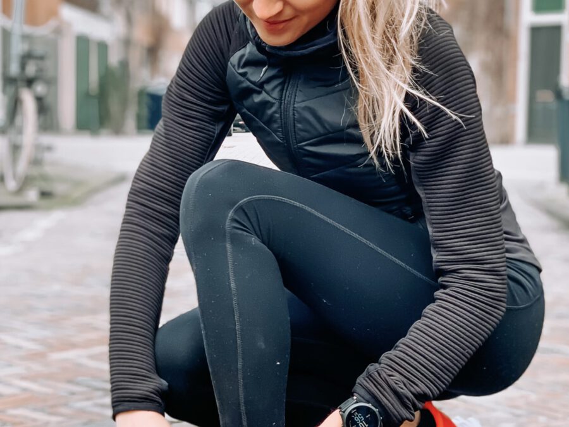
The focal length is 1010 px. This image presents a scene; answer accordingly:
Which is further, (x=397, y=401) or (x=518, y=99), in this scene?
(x=518, y=99)

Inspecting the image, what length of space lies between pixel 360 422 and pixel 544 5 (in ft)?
57.1

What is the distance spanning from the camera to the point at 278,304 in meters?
1.63

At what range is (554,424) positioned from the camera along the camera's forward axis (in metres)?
2.52

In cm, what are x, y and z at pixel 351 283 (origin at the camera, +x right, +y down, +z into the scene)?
(11, 12, 168)

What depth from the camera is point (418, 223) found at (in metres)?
1.82

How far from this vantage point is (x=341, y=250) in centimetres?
167

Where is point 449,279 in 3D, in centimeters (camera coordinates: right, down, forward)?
(27, 11, 164)

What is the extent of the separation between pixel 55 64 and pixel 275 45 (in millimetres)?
19218

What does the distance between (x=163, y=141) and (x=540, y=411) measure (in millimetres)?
1348

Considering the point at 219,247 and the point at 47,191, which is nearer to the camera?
the point at 219,247

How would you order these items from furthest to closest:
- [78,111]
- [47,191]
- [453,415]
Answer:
[78,111], [47,191], [453,415]

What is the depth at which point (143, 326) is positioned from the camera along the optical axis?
1747 mm

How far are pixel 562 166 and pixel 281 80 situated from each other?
296 inches

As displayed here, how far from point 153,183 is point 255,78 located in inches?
10.9

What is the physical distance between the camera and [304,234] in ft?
5.44

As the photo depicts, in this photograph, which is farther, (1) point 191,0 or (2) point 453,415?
(1) point 191,0

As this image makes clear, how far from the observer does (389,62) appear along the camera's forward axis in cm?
168

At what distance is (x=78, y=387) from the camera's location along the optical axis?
277 cm

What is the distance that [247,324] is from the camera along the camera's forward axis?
5.25 ft

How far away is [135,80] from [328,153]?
21.7 meters

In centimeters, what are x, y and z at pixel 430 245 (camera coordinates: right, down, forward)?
(25, 6, 176)

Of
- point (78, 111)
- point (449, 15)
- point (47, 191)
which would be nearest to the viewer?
point (47, 191)
